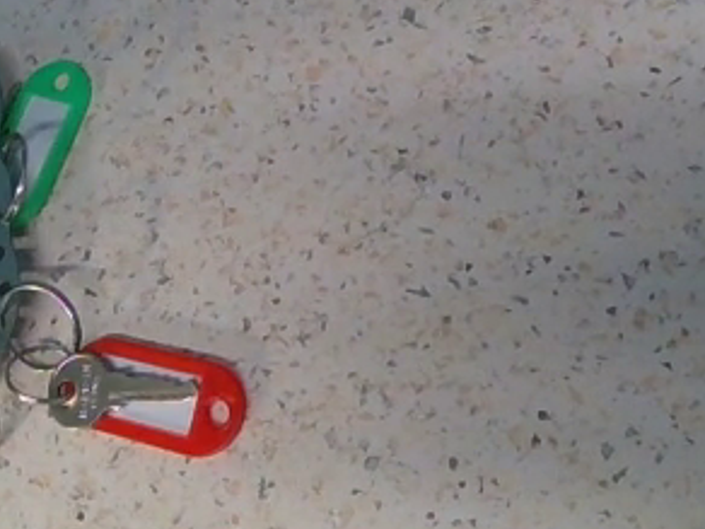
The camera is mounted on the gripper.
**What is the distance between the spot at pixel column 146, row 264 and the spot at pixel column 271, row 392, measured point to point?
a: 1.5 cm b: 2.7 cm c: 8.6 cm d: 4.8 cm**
d: 4.8 cm

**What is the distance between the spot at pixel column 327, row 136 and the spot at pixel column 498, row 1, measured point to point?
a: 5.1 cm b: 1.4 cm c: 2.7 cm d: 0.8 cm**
a: 5.1 cm

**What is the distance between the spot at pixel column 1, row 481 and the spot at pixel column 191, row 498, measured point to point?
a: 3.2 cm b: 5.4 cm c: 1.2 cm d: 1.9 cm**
b: 5.4 cm

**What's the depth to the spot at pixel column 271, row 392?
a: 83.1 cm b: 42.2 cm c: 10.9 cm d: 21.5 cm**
d: 21.5 cm

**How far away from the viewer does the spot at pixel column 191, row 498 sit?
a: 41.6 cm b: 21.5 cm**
b: 21.5 cm

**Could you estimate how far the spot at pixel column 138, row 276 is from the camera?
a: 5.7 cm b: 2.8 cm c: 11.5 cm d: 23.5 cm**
d: 23.5 cm

